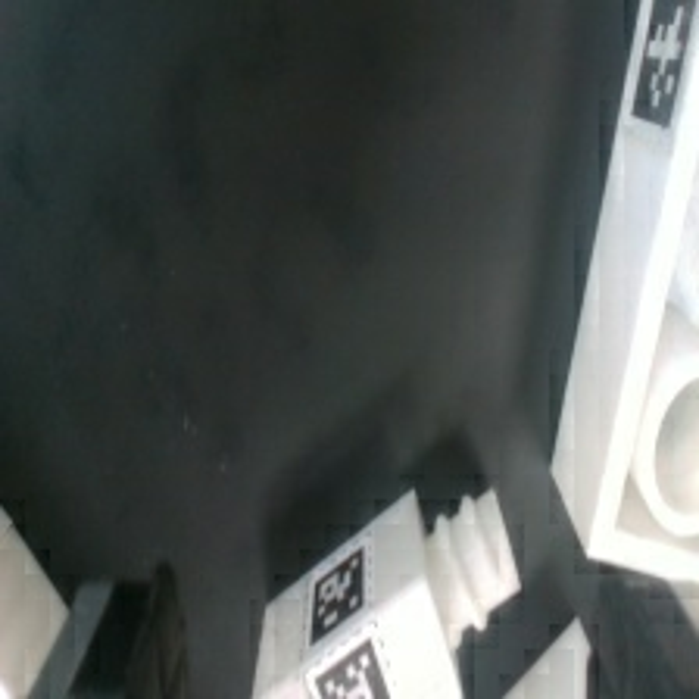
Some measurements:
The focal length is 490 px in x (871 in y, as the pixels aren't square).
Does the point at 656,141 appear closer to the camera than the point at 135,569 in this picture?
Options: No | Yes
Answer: Yes
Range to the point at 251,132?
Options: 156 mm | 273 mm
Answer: 156 mm
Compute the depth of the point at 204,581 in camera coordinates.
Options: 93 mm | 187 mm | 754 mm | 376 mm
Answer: 187 mm
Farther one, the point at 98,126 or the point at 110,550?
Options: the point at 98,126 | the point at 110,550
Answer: the point at 110,550
